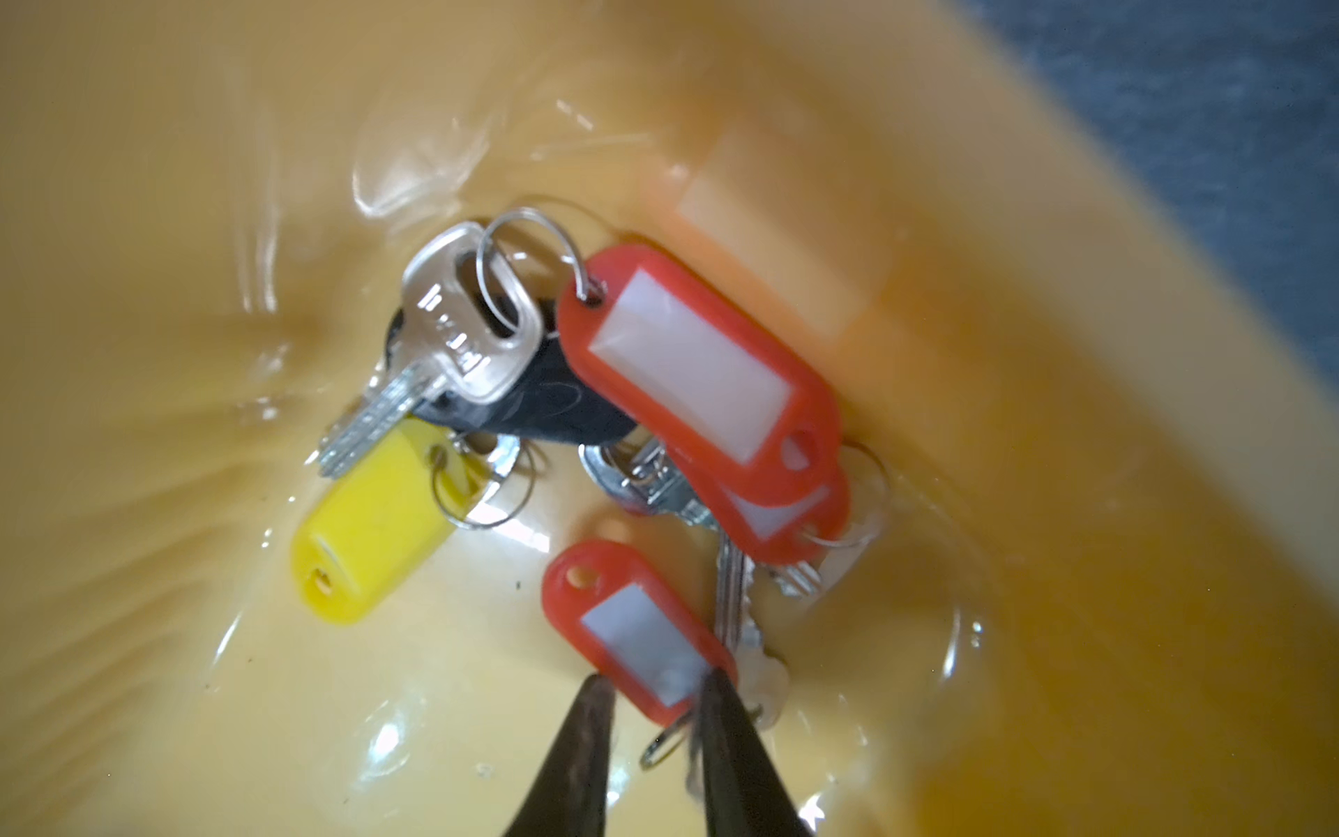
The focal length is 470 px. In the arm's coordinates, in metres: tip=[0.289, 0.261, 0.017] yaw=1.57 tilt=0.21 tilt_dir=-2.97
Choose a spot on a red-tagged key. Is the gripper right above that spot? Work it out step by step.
Red-tagged key: at (611, 605)
Going straight down, the gripper lands at: (658, 683)
Offset right in the image ≈ -0.009 m
Offset up in the image ≈ 0.017 m
Image right, in the arm's axes = (cos(yaw), sin(yaw)) = (cos(1.57), sin(1.57)) = (0.001, 1.000)
Image up, in the arm's axes = (-sin(yaw), cos(yaw)) = (-1.000, 0.001)
Move = offset right × image right + offset up × image up = -0.009 × (0.001, 1.000) + 0.017 × (-1.000, 0.001) = (-0.017, -0.009) m
Goal = tip + move = (0.289, 0.261) + (-0.017, -0.009) = (0.272, 0.252) m
Distance to move = √((-0.017)² + (-0.009)²) = 0.019 m
Lined up (within 0.02 m)? 0.019 < 0.02, so yes
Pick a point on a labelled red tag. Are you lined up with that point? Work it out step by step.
Labelled red tag: at (764, 530)
Going straight down, the gripper lands at: (658, 683)
Offset right in the image ≈ 0.019 m
Offset up in the image ≈ 0.035 m
Image right, in the arm's axes = (cos(yaw), sin(yaw)) = (cos(1.57), sin(1.57)) = (0.001, 1.000)
Image up, in the arm's axes = (-sin(yaw), cos(yaw)) = (-1.000, 0.001)
Move = offset right × image right + offset up × image up = 0.019 × (0.001, 1.000) + 0.035 × (-1.000, 0.001) = (-0.035, 0.019) m
Goal = tip + move = (0.289, 0.261) + (-0.035, 0.019) = (0.254, 0.280) m
Distance to move = √((-0.035)² + 0.019²) = 0.040 m
Lined up (within 0.02 m)? 0.040 ≥ 0.02, so no
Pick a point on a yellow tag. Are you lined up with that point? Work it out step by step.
Yellow tag: at (374, 527)
Going straight down, the gripper lands at: (658, 683)
Offset right in the image ≈ -0.055 m
Offset up in the image ≈ 0.030 m
Image right, in the arm's axes = (cos(yaw), sin(yaw)) = (cos(1.57), sin(1.57)) = (0.001, 1.000)
Image up, in the arm's axes = (-sin(yaw), cos(yaw)) = (-1.000, 0.001)
Move = offset right × image right + offset up × image up = -0.055 × (0.001, 1.000) + 0.030 × (-1.000, 0.001) = (-0.030, -0.055) m
Goal = tip + move = (0.289, 0.261) + (-0.030, -0.055) = (0.259, 0.206) m
Distance to move = √((-0.030)² + (-0.055)²) = 0.063 m
Lined up (within 0.02 m)? 0.063 ≥ 0.02, so no
